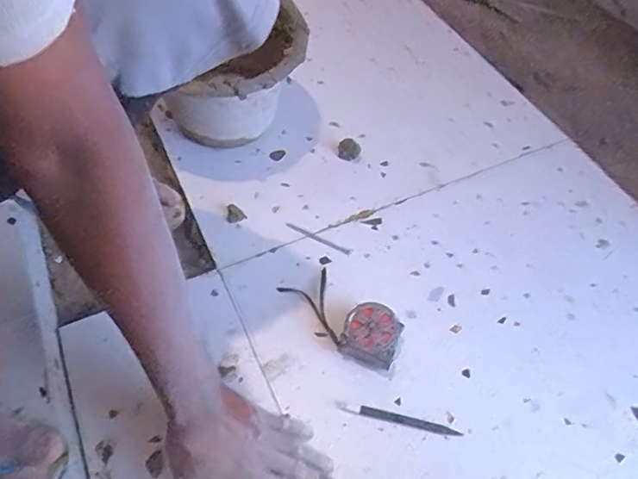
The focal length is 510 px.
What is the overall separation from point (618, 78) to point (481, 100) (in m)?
0.202

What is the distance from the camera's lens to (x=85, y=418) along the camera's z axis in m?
0.552

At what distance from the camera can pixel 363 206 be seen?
2.434ft

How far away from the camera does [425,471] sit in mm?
538

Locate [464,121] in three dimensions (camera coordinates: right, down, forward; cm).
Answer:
(24.1, -19.7, 85.1)

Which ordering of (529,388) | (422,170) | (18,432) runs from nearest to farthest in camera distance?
(18,432)
(529,388)
(422,170)

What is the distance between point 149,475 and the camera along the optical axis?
1.732ft

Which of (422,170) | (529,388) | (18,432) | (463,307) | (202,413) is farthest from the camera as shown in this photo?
(422,170)

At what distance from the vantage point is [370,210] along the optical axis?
2.406 feet

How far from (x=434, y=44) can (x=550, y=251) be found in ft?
1.488

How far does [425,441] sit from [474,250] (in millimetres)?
265

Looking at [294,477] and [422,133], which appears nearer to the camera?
[294,477]

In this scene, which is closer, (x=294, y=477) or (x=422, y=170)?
(x=294, y=477)

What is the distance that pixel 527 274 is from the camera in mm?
668

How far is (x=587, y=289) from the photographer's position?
64.9cm

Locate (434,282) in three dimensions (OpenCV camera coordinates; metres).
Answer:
(0.151, 0.055, 0.666)

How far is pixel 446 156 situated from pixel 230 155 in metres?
0.339

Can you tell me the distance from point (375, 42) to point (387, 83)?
0.105m

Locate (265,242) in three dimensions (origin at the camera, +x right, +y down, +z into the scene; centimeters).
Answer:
(-7.3, 0.4, 70.1)

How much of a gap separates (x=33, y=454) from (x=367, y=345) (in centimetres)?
34.5

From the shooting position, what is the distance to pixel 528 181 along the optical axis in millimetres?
758

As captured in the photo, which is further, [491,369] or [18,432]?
[491,369]

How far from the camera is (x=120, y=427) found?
55.2cm
